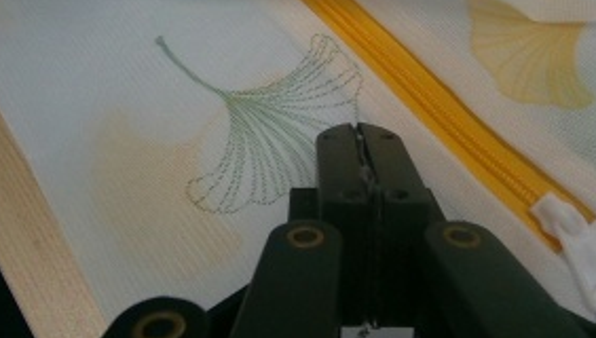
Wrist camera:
Need the farther of the point at x=592, y=282 and the point at x=267, y=15 from the camera.
A: the point at x=267, y=15 B: the point at x=592, y=282
=> A
What is the distance between the camera and the point at x=47, y=290?
A: 0.03 meters B: 0.30 meters C: 0.14 meters D: 0.07 meters
=> C
Between the point at x=195, y=233 and the point at x=592, y=282, how far is it?
A: 0.09 meters B: 0.13 meters
=> A
Guess how far the point at x=334, y=83 is from the lens.
A: 0.07 meters B: 0.12 meters
=> B
what is distance of the point at x=495, y=184 to the camera
A: 0.06 meters B: 0.10 meters C: 0.18 meters
=> B
I want to know how far the point at x=195, y=233 is from the camera.
A: 0.07 meters B: 0.11 meters
=> B
